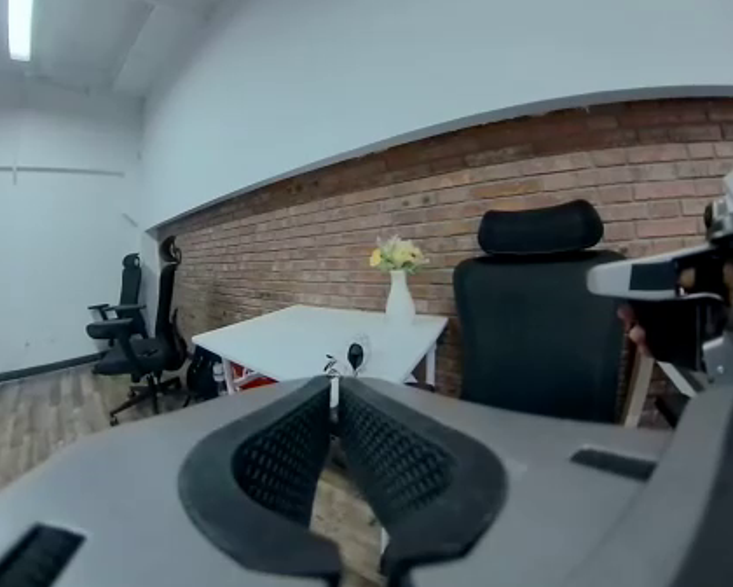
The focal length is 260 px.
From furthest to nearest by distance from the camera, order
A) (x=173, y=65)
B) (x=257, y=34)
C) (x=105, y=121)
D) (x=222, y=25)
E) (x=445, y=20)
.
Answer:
(x=105, y=121) → (x=173, y=65) → (x=222, y=25) → (x=257, y=34) → (x=445, y=20)

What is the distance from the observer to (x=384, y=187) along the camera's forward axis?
103.0cm

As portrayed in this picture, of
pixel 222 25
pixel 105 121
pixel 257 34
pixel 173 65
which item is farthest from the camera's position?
pixel 105 121

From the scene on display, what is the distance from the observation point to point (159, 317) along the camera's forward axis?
135.9 cm

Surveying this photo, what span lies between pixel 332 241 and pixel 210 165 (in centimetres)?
107.8

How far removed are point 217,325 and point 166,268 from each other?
2.432ft

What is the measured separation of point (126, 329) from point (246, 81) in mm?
1640

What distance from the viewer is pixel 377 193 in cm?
104.9

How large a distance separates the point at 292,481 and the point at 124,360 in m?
1.86

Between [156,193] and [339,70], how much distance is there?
7.671 feet

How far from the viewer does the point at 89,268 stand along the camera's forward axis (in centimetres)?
194.6

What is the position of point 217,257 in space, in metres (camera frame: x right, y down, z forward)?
(-1.122, -0.246, 1.779)

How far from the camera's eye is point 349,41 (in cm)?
78.9

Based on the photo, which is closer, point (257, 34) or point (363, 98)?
point (363, 98)

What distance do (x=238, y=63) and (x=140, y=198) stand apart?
229.4 centimetres

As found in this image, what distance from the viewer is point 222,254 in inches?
68.24

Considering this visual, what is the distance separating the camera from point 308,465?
0.312 feet

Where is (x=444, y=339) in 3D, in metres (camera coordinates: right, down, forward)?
(0.302, 0.183, 1.033)

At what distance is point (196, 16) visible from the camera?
3.873 ft

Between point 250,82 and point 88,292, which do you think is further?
point 88,292

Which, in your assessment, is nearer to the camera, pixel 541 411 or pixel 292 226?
pixel 541 411

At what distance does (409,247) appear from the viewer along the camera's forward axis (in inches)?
36.05

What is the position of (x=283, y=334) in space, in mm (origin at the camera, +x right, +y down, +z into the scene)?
(-303, 158, 950)
